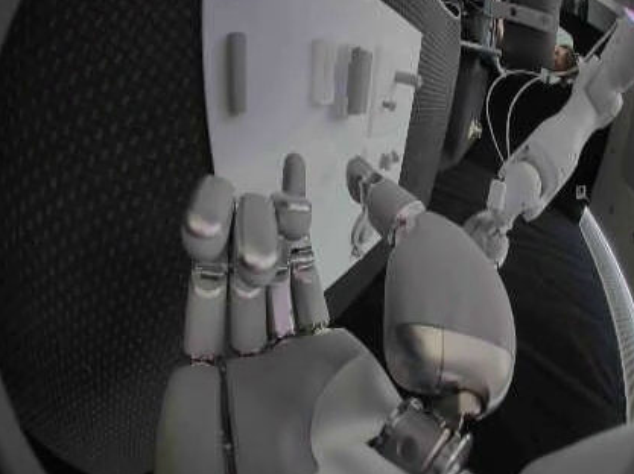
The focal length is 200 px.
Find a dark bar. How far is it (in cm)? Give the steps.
Location: (237, 72)
Endpoints: (235, 32), (235, 116)
Span in pixels = 116 - 32 = 84 px
True span ~ 5.1 cm
Distance from the camera = focal length * true span / span in pixels = 200 * 5.1 / 84 = 12.1 cm
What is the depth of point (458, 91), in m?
1.147
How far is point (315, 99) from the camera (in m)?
0.208
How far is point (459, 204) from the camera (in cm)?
161.5
